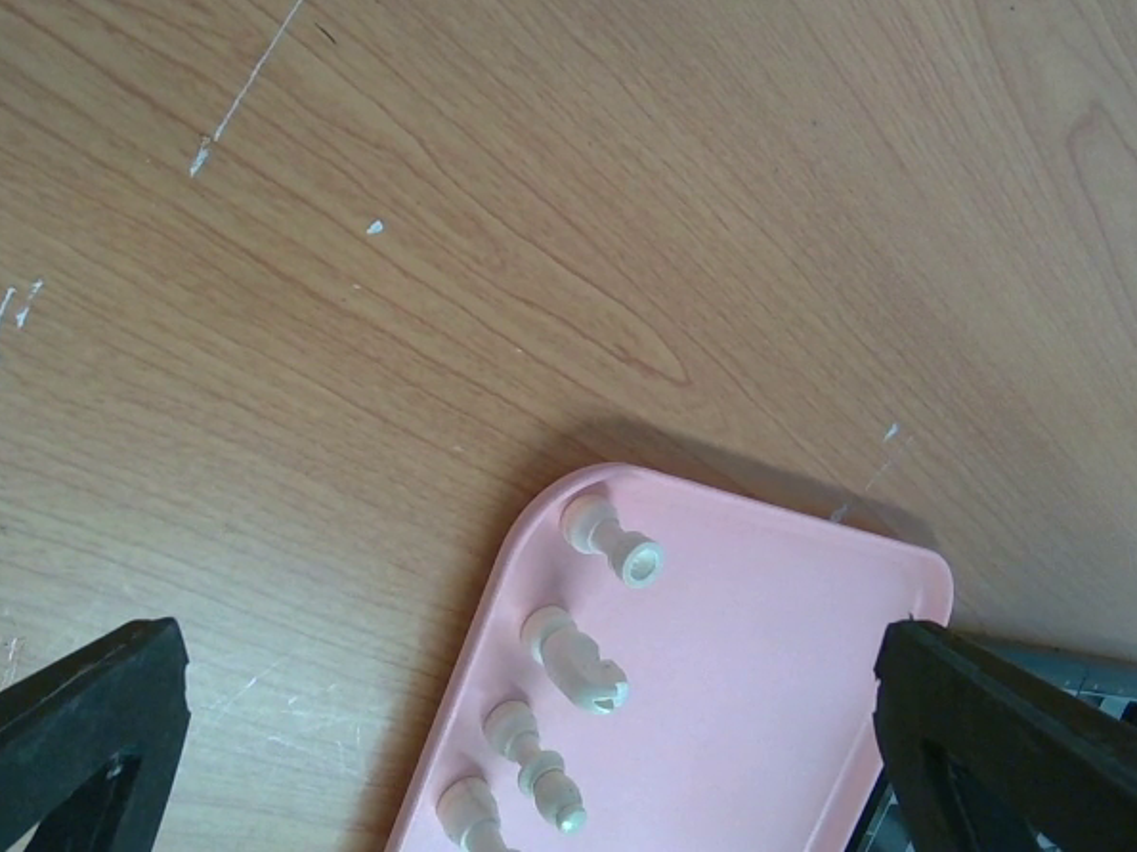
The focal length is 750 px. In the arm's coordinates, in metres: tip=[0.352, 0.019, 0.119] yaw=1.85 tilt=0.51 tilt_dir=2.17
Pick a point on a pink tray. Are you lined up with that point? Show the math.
Pink tray: pixel (738, 745)
Spot straight below the gripper: (333, 433)
Offset right in the image ≈ 0.146 m
Offset up in the image ≈ -0.151 m
Image right, in the arm's axes = (cos(yaw), sin(yaw)) = (cos(1.85), sin(1.85)) = (-0.276, 0.961)
Image up, in the arm's axes = (-sin(yaw), cos(yaw)) = (-0.961, -0.276)
Move = offset right × image right + offset up × image up = 0.146 × (-0.276, 0.961) + (-0.151) × (-0.961, -0.276) = (0.105, 0.182) m
Target = tip + move = (0.352, 0.019) + (0.105, 0.182) = (0.457, 0.201) m
Length of the move = √(0.105² + 0.182²) = 0.210 m
Lined up (within 0.02 m)? 0.210 ≥ 0.02, so no
